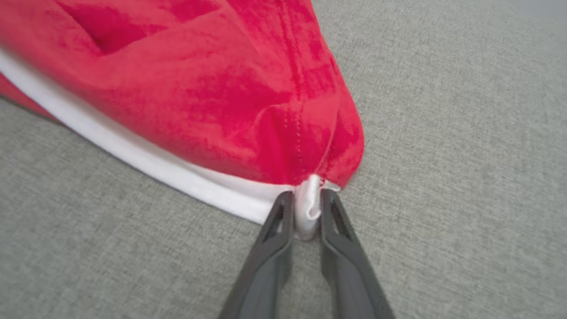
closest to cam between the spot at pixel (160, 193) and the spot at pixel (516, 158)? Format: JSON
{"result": "spot at pixel (160, 193)"}
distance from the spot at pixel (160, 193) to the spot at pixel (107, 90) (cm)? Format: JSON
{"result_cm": 4}
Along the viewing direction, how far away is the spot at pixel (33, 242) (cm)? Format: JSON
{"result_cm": 9}
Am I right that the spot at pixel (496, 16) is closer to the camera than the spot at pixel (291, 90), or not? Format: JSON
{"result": false}
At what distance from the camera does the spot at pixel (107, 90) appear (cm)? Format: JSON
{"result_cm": 10}
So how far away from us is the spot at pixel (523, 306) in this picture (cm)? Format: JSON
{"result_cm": 8}
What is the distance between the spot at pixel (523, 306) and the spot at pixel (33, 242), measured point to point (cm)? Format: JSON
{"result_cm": 15}
